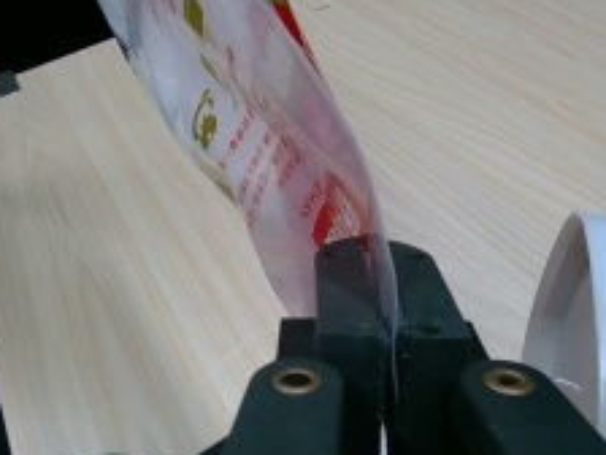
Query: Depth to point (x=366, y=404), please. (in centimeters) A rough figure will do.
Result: 8 cm
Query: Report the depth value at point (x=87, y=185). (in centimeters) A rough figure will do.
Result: 46 cm
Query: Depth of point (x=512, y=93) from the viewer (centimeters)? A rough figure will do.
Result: 46 cm
